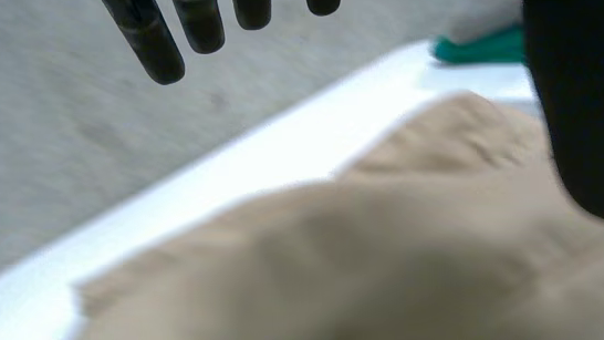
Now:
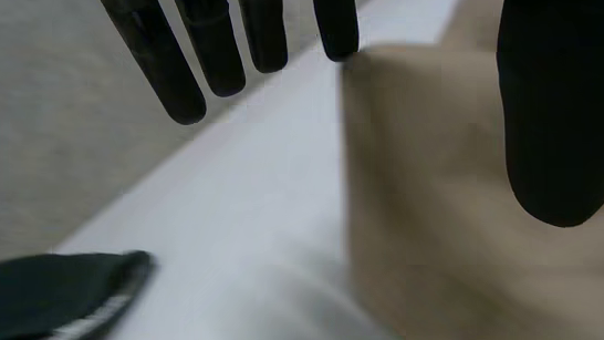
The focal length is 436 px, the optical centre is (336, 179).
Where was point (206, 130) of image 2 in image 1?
[102, 218]
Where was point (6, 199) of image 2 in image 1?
out of view
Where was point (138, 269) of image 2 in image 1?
out of view
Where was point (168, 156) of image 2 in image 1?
[51, 242]
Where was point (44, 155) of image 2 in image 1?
out of view
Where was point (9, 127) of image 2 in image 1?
out of view
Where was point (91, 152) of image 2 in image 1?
out of view
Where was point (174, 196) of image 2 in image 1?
[11, 321]
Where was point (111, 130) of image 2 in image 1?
out of view
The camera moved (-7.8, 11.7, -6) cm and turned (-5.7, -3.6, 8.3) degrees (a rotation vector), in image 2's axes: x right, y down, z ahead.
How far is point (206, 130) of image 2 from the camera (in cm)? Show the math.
Match in image 1: (102, 218)
Lens distortion: small
With the camera's turn undone = (102, 218) rotated by (5.7, 3.6, -8.3) degrees = (142, 204)
Disparity in y = 204 - 130 = 74 px
Pixels from centre = 204 - 179 = 25 px
Depth = (focal length * move down - pixels from centre * move ahead) / disparity = (436 * 11.7 - 25 * (-6)) / 74 = (5101.2 - (-150)) / 74 = 5251.2 / 74 = 71.0 cm
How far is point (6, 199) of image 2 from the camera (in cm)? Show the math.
Match in image 1: out of view, so can't triangulate
Depth by eye ~ 57.9 cm
